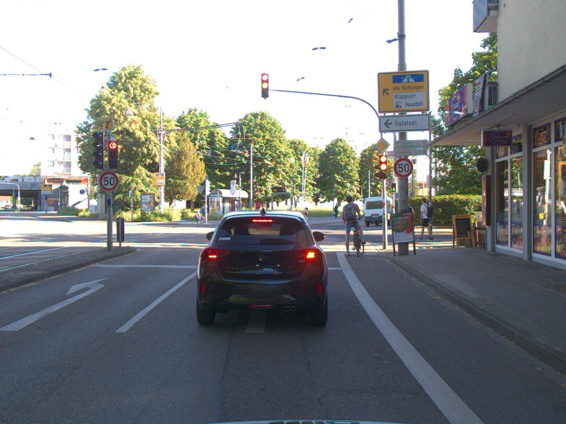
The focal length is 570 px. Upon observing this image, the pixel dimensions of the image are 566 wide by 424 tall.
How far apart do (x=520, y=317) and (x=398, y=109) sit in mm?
11017

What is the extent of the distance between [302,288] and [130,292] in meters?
4.30

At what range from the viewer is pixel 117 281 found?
1154 centimetres

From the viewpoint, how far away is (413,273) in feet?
42.3

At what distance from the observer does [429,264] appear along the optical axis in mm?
13697

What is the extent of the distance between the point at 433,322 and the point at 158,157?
53572 millimetres

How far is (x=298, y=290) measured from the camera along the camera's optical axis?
271 inches

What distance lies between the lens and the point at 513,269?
39.1ft

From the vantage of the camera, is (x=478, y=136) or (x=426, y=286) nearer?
(x=426, y=286)

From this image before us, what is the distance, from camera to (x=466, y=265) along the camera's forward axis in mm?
13059

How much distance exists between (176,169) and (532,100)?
183 ft

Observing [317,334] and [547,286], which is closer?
[317,334]

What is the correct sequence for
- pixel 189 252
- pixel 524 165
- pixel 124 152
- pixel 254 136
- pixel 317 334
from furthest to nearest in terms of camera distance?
pixel 254 136 > pixel 124 152 > pixel 189 252 > pixel 524 165 > pixel 317 334

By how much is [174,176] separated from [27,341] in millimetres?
58364

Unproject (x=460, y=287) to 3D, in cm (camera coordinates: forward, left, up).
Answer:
(998, -310, -125)

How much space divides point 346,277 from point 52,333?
6861mm

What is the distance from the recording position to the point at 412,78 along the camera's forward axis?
1744 centimetres

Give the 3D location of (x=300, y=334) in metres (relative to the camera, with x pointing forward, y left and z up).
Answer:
(6.87, -0.21, -1.40)

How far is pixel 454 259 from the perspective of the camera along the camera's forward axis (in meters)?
14.5

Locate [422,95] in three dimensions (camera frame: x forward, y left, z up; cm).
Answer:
(1741, -425, 339)

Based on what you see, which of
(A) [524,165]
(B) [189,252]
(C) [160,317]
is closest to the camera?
(C) [160,317]

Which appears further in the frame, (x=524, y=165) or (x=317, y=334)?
(x=524, y=165)

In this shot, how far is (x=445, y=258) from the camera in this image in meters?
15.1
